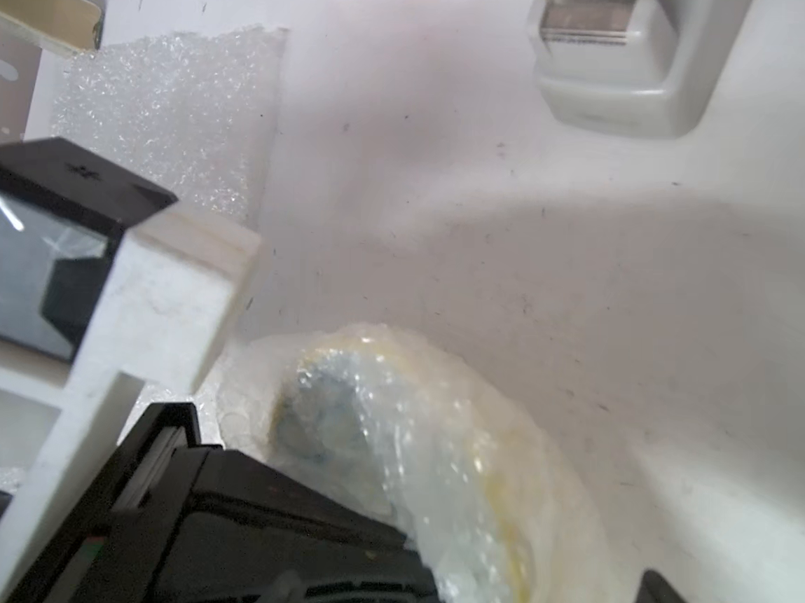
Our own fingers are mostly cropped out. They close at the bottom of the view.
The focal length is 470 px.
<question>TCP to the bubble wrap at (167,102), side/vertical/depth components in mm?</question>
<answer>left: 210 millimeters, up: 73 millimeters, forward: 290 millimeters</answer>
